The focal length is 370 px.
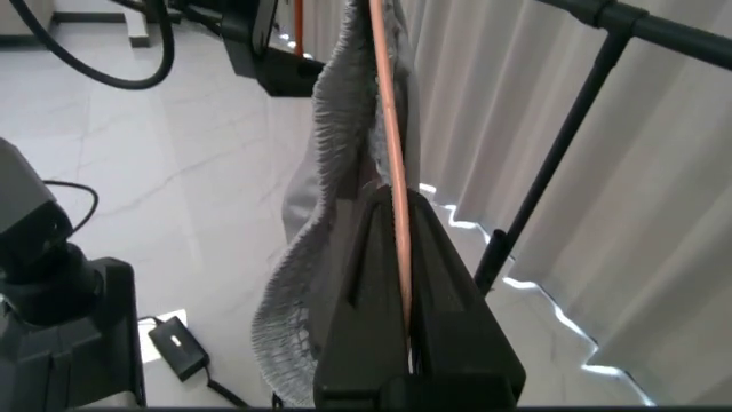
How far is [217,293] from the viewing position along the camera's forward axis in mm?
1448

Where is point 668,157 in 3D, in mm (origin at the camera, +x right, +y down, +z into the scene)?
(807, -134, 959)

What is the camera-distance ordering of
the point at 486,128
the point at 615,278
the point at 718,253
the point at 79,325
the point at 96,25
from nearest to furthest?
the point at 79,325 < the point at 718,253 < the point at 615,278 < the point at 486,128 < the point at 96,25

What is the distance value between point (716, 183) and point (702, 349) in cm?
45.0

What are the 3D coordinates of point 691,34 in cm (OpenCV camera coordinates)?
(35.0, -18.4, 38.6)

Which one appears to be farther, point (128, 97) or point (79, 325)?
point (128, 97)

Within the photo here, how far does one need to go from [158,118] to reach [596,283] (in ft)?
8.23

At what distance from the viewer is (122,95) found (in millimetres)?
2440

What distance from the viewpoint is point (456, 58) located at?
1551mm

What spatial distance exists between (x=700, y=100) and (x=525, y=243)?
2.330ft

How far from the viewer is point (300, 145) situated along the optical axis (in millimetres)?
2267

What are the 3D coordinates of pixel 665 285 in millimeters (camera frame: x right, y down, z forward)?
(838, 215, 1007)

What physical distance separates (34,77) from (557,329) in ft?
11.58

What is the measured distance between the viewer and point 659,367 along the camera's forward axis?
1084 millimetres

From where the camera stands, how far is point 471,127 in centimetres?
157.3

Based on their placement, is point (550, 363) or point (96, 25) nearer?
point (550, 363)

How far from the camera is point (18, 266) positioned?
1.282ft

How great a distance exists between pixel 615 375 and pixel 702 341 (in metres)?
0.33

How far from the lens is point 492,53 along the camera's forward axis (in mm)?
1385

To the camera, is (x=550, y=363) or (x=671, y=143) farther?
(x=550, y=363)

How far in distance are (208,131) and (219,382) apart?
162.6 cm

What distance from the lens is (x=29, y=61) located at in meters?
2.72

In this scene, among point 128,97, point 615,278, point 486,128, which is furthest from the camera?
point 128,97
